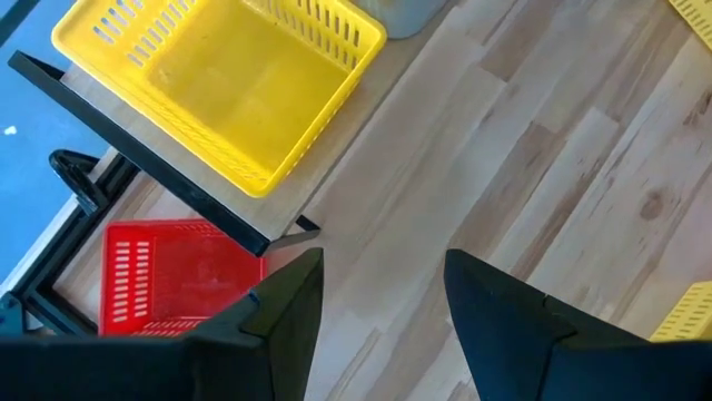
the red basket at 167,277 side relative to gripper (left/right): left
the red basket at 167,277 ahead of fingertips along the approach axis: 23.6 centimeters
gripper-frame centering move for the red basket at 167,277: left by 21.6 centimeters; down by 15.0 centimeters
